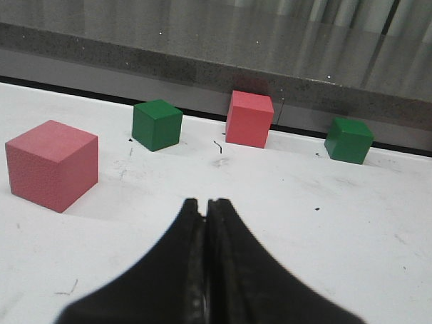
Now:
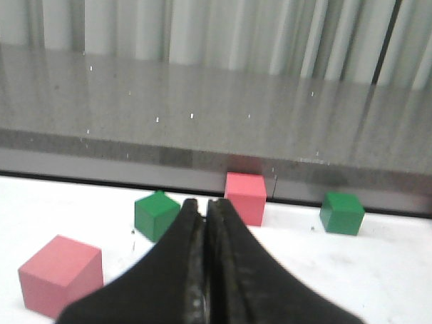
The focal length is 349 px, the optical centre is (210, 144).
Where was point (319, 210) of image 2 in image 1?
[323, 140]
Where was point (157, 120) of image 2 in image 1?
[159, 33]
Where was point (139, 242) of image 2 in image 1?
[136, 149]
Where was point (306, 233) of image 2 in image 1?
[310, 157]
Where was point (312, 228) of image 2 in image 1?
[317, 154]
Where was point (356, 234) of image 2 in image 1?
[361, 163]
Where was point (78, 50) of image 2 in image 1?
out of view
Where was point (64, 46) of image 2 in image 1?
out of view
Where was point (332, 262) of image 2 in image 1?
[336, 182]
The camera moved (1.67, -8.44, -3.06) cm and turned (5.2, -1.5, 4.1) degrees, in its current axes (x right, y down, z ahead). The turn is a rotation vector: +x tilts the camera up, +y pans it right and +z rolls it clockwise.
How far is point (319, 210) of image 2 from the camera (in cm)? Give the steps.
Same point in image 1: (323, 140)
Lens distortion: small
Without the rotation = (323, 140) rotated by (-5.2, 1.5, -4.1) degrees = (334, 163)
Disparity in y = 163 - 210 = -47 px
Pixels from centre = 163 - 144 = 19 px
Depth = (focal length * move down - pixels from centre * move ahead) / disparity = (349 * (-8.44) - 19 * (-3.06)) / (-47) = (-2945.56 - (-58.14)) / (-47) = -2887.42 / (-47) = 61.4 cm
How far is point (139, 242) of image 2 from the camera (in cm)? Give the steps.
Same point in image 1: (136, 149)
Lens distortion: small
Without the rotation = (136, 149) rotated by (-5.2, 1.5, -4.1) degrees = (147, 186)
Disparity in y = 186 - 242 = -56 px
Pixels from centre = 186 - 144 = 42 px
Depth = (focal length * move down - pixels from centre * move ahead) / disparity = (349 * (-8.44) - 42 * (-3.06)) / (-56) = (-2945.56 - (-128.52)) / (-56) = -2817.04 / (-56) = 50.3 cm
